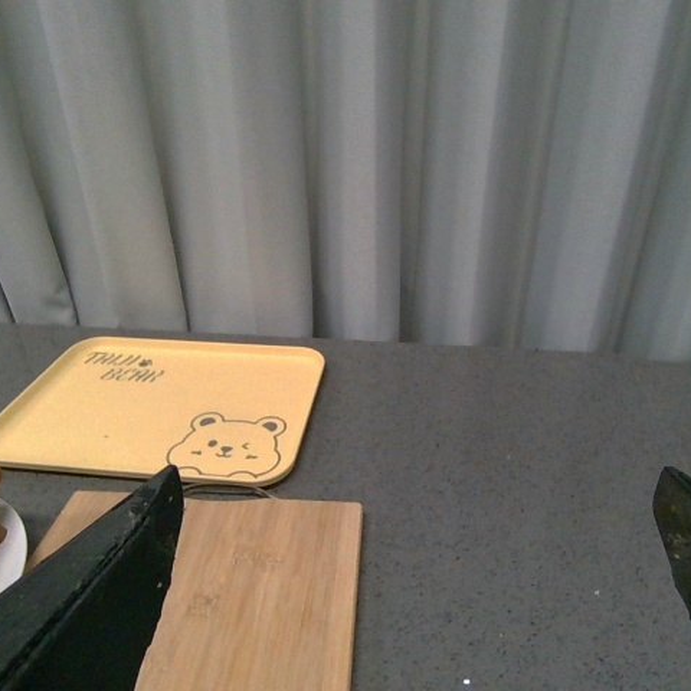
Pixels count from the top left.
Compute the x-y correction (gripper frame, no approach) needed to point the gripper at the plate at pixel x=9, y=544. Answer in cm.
Left: 26.3 cm / down: 25.8 cm
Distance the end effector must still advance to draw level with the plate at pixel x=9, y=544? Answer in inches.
~8.3 in
